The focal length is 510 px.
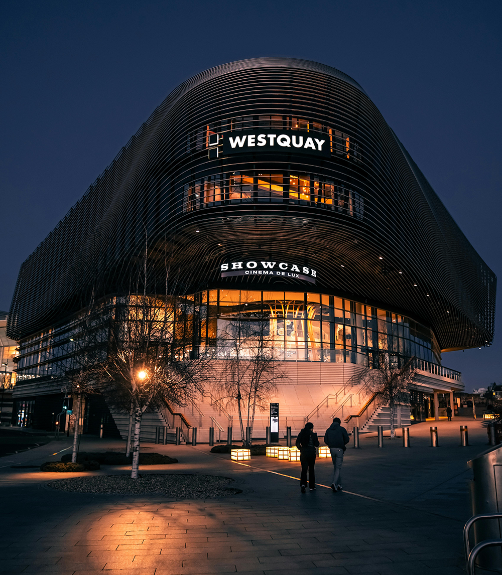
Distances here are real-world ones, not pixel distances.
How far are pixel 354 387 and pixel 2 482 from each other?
29319 millimetres

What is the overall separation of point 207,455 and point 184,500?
1270 cm

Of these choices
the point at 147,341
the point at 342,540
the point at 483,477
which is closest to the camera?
the point at 483,477

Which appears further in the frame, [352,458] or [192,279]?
[192,279]

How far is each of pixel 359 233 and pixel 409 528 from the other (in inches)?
1110

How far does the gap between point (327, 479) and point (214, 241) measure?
23.6 meters

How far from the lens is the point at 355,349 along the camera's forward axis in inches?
1686

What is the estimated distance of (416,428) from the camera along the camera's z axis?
3866 cm

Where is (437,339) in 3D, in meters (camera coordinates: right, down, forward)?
(25.04, 7.02, 68.81)

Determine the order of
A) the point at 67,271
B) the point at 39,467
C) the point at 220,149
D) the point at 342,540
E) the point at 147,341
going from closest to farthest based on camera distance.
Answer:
the point at 342,540
the point at 147,341
the point at 39,467
the point at 220,149
the point at 67,271

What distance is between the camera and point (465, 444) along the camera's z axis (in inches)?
965

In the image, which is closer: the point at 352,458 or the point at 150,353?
the point at 150,353

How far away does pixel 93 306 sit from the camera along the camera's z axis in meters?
18.7

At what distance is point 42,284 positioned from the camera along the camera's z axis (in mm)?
65188

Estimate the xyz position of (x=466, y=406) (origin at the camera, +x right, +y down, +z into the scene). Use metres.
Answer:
(33.38, 18.50, 79.75)

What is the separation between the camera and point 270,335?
3881cm

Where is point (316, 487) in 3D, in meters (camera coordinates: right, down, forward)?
(1.73, 5.29, 13.56)

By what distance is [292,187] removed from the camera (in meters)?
34.2

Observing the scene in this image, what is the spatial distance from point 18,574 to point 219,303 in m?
33.7

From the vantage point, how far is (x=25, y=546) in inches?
289

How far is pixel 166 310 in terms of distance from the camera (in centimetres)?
1688

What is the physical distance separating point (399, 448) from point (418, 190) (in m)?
29.6

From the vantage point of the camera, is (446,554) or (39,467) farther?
(39,467)
